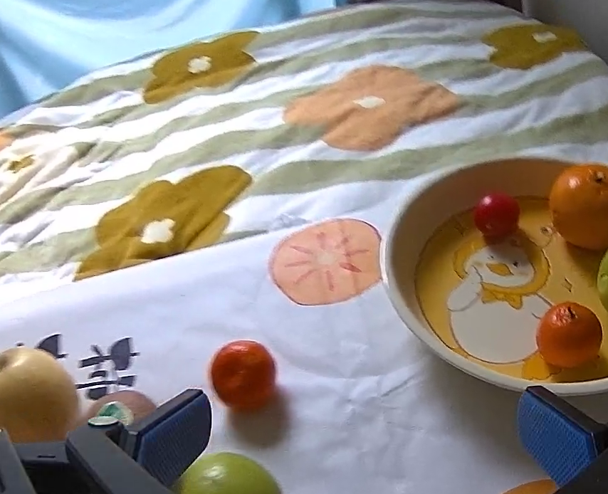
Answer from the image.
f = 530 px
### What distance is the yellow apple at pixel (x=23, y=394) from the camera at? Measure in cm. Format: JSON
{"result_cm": 26.9}

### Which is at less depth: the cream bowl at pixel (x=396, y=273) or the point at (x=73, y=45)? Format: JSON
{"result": "cream bowl at pixel (x=396, y=273)"}

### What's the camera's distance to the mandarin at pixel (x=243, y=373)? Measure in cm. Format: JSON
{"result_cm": 28.1}

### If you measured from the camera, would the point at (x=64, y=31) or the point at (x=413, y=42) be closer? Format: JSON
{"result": "point at (x=413, y=42)"}

